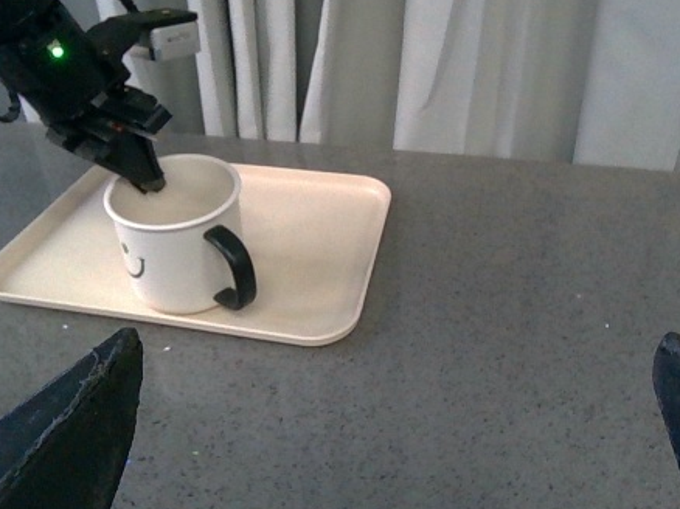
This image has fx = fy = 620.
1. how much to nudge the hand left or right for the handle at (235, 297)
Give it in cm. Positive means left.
9.0
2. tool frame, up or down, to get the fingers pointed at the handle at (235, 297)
down
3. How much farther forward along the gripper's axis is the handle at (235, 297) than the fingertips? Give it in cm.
27.7
